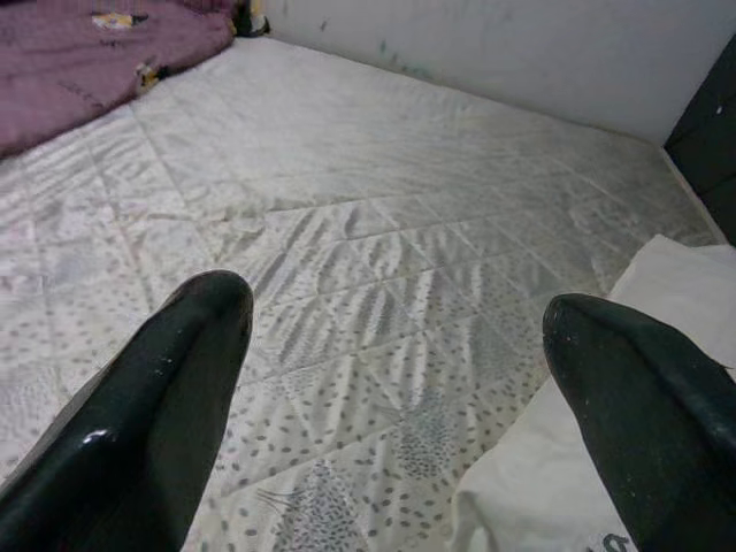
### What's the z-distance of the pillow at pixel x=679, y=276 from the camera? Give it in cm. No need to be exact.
61 centimeters

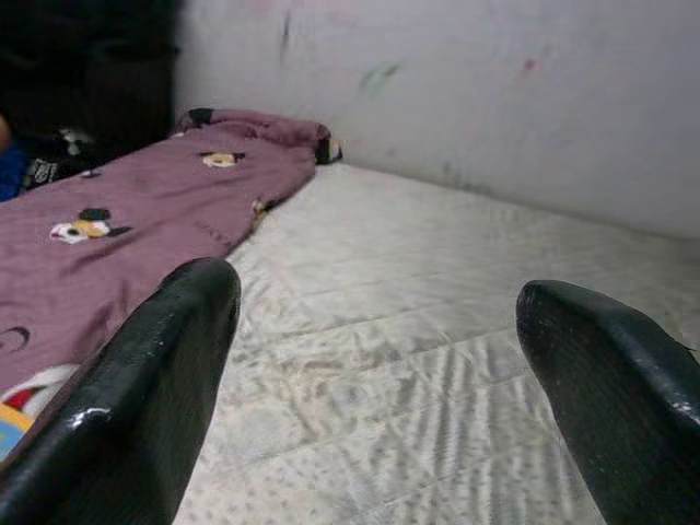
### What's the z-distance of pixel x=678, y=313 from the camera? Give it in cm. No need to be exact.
92 centimeters

